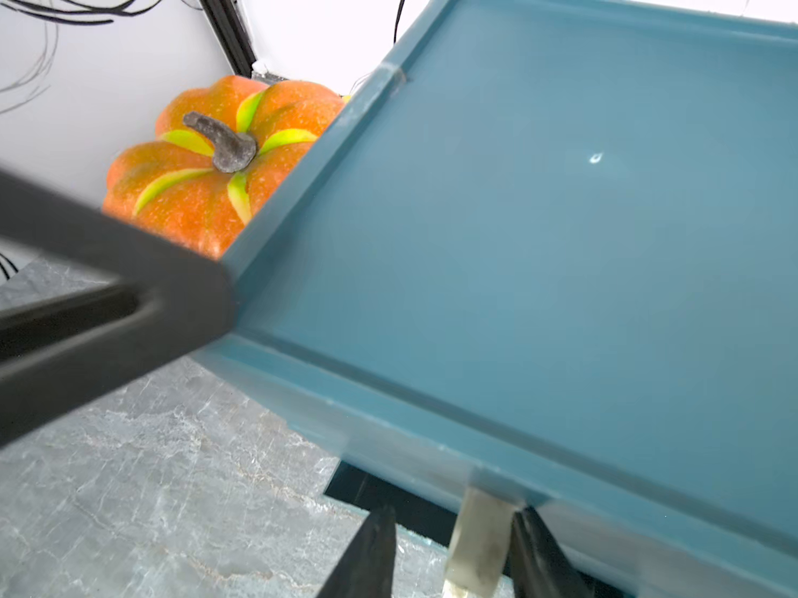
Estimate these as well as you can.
how do i move the hand so it points straight at the orange pumpkin, left/right and up/down -> Slide 18.7cm left and 5.4cm up.
How much more forward travel do the fingers need to be level with the orange pumpkin? -> 20.6cm from the fingertips.
